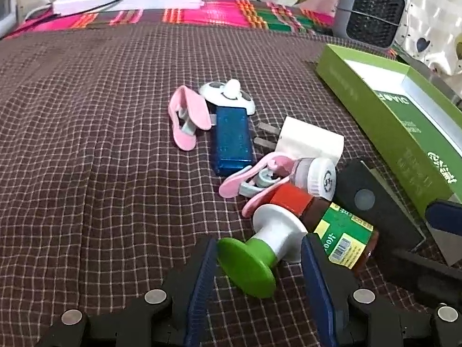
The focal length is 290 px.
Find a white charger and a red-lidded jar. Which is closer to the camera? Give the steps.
White charger: pixel (311, 140), depth: about 16.8 cm
Red-lidded jar: pixel (343, 233), depth: about 12.4 cm
Compare the depths: 12.4 < 16.8
Closer to the camera: red-lidded jar
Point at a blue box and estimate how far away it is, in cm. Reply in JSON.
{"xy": [232, 140], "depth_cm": 17.3}
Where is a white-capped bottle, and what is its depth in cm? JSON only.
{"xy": [315, 178], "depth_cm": 15.0}
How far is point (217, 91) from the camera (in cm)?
19.9
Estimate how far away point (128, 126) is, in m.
0.18
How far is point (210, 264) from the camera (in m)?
0.10
